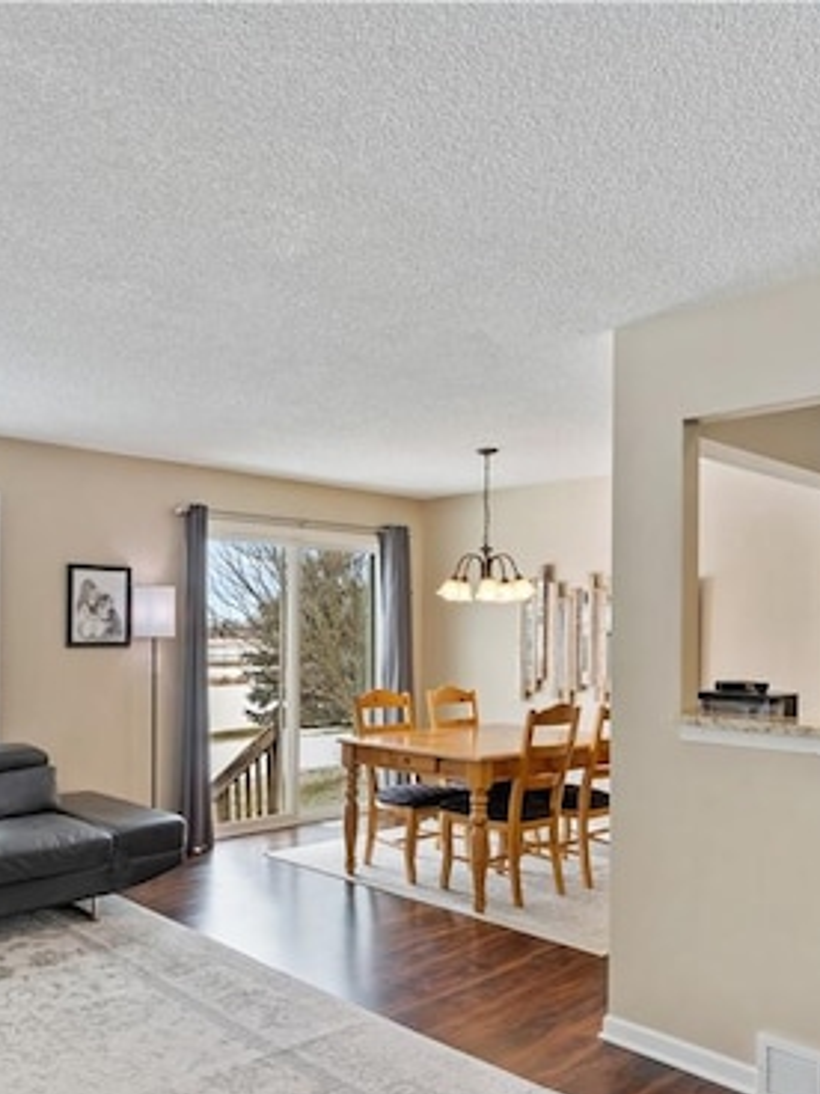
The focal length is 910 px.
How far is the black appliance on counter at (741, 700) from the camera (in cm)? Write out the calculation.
Edge pixels: (697, 694), (799, 703)
Actual size ≈ 33.4 cm
Size in the image = sqrt((799 - 697)^2 + (703 - 694)^2) = 102 px
Depth = focal length * actual size / size in the image = 910 * 33.4 / 102 = 298.0 cm
